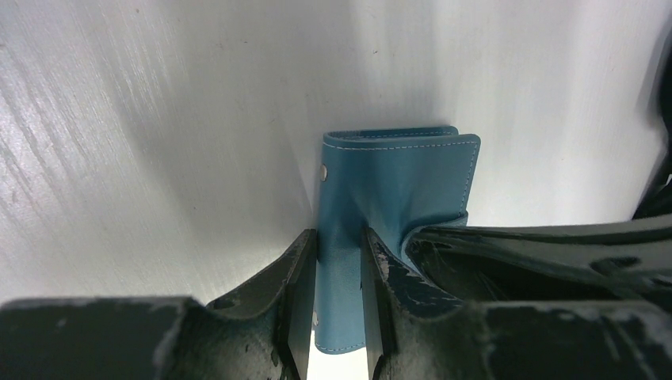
Figure out whether point <119, 149> or point <344, 229> is nearer the camera.
Answer:
point <119, 149>
Distance of point <280, 72> from the lens? I need it in mm. Digits only.
Answer:
118
Depth of point <323, 88> from the viewer? I need it in mm. Digits only.
Answer:
128
What's the z-distance of point <297, 307> from the camera? I need it in mm. Digits only.
Answer:
87
Which is at a greater distance from the camera, point <292, 113> or point <160, 120>?
Answer:
point <292, 113>
What's the straight distance from point <119, 149> over to point <323, 88>? I need it in mm. Digits only.
Answer:
71
Between point <292, 113> and point <297, 307>, what's the distance? I need it in mm. Digits only.
Answer:
70
